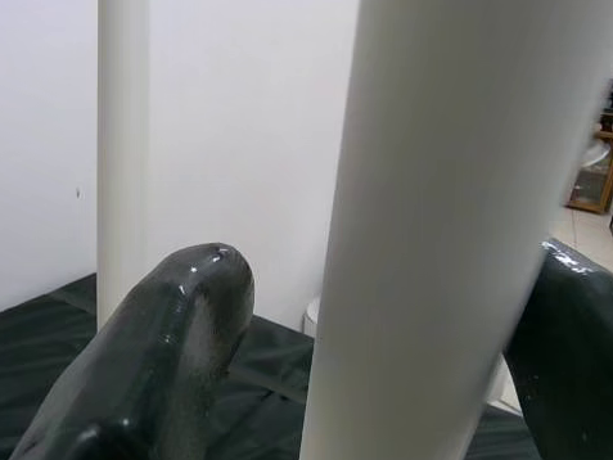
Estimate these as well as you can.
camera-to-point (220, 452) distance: 0.431 m.
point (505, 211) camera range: 0.065 m.
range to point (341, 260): 0.077 m.
